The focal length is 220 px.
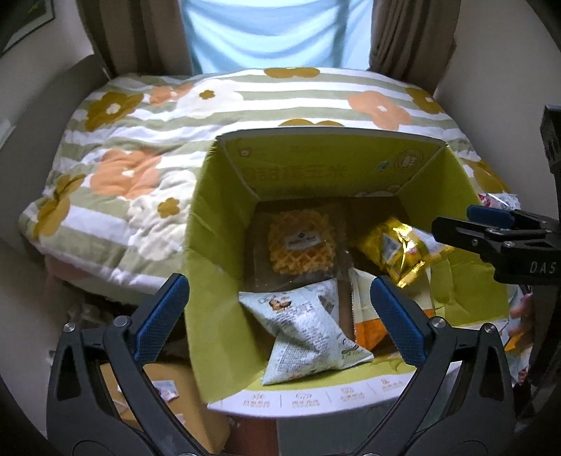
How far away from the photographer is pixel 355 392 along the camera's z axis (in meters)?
0.117

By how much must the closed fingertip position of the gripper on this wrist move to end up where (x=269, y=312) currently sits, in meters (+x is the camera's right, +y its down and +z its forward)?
(-0.009, 0.057, 0.058)

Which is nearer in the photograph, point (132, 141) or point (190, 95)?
point (132, 141)

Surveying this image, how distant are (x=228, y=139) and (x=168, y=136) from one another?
2.022 ft

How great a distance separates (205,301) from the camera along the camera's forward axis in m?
0.154

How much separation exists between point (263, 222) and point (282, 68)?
0.961 meters

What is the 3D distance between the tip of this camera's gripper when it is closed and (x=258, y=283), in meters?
0.139

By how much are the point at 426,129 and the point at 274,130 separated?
34.41 inches

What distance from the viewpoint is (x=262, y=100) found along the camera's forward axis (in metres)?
0.771

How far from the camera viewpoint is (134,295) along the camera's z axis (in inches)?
19.36

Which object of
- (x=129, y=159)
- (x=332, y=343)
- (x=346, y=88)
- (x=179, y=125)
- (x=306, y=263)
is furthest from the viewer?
(x=346, y=88)

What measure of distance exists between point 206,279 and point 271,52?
4.544 ft

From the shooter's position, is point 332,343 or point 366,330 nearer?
point 332,343

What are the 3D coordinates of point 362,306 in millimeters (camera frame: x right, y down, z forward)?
(90, 100, 208)

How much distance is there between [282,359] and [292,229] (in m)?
0.153

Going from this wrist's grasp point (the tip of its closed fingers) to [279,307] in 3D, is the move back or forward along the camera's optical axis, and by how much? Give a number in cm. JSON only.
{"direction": "forward", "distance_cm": 6.0}

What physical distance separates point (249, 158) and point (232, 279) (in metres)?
0.139

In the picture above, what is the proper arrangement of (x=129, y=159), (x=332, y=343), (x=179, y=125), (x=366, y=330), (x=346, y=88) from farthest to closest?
1. (x=346, y=88)
2. (x=179, y=125)
3. (x=129, y=159)
4. (x=366, y=330)
5. (x=332, y=343)

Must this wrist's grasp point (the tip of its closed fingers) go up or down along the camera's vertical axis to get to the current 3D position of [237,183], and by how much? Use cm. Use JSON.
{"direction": "up", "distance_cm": 7.4}

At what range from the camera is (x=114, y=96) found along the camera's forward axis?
703 millimetres

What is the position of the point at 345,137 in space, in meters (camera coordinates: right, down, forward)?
(0.073, -0.086, 0.222)

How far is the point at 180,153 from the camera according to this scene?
0.645 m

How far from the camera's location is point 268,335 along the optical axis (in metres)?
0.217

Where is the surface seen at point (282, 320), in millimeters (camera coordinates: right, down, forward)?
(2, 94, 178)

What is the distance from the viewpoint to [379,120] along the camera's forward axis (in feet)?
2.406

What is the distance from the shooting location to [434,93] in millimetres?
1001

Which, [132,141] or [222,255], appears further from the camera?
[132,141]
